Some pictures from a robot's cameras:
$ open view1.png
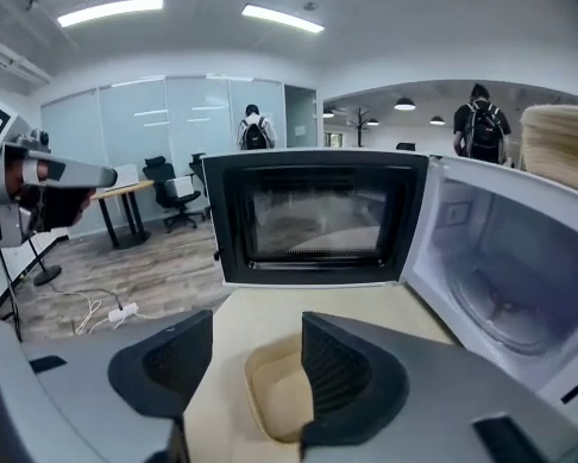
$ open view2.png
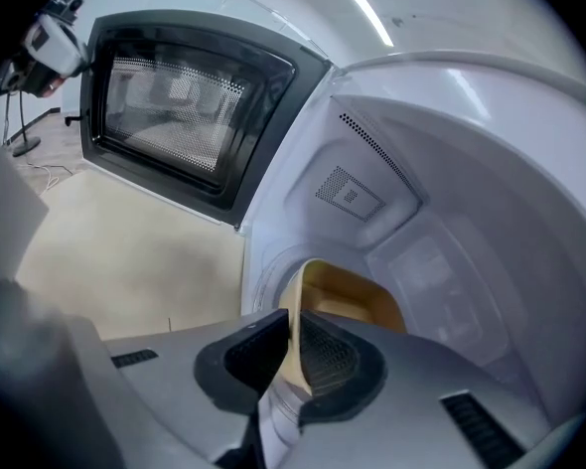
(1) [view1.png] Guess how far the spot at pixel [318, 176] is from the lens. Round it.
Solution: 0.3 m
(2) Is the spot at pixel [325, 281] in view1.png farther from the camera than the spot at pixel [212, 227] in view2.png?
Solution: yep
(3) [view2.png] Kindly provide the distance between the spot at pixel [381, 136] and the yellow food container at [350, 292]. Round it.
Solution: 0.2 m
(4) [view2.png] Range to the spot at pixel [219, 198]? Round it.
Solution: 0.2 m
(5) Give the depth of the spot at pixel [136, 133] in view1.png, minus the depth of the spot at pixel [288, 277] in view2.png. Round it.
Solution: 1.8 m
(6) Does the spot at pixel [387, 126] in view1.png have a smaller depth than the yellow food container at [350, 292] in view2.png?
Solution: nope
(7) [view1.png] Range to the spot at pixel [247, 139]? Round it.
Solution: 1.9 m
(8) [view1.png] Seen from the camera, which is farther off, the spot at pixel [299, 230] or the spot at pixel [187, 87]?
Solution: the spot at pixel [187, 87]
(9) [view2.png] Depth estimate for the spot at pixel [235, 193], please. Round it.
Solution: 0.2 m
